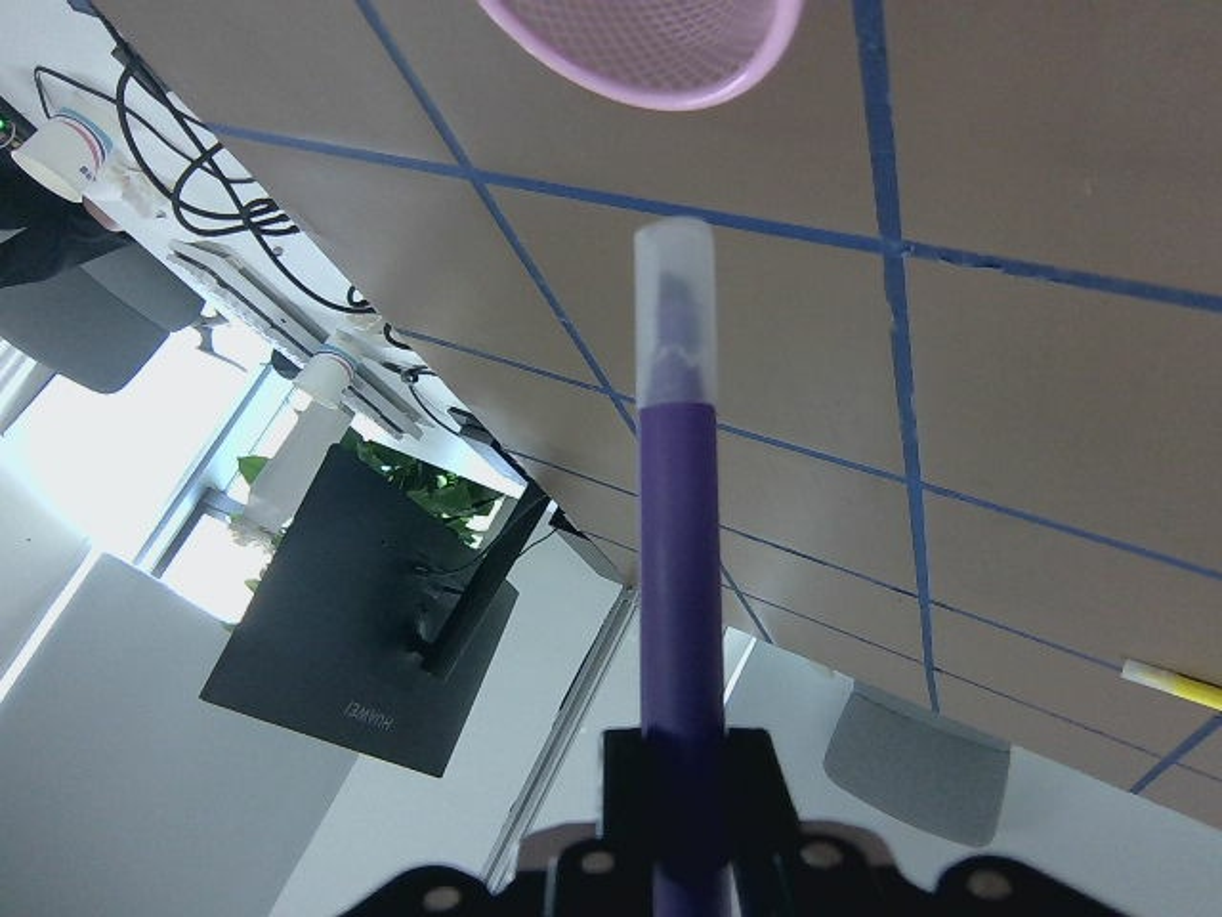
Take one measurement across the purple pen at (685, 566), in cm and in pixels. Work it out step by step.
True size ≈ 1.4 cm
Edges: (641, 568), (719, 566)
Size in pixels = sqrt((719 - 641)^2 + (568 - 566)^2) = 78 px
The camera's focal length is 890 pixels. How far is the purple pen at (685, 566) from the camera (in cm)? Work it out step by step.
Distance from the camera = focal length * true size / size in pixels = 890 * 1.4 / 78 = 16.0 cm
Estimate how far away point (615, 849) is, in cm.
11.3
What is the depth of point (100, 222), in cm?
141.9
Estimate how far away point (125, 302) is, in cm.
232.9
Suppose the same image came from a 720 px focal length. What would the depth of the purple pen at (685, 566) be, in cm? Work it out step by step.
Distance from the camera = focal length * true size / size in pixels = 720 * 1.4 / 78 = 12.9 cm
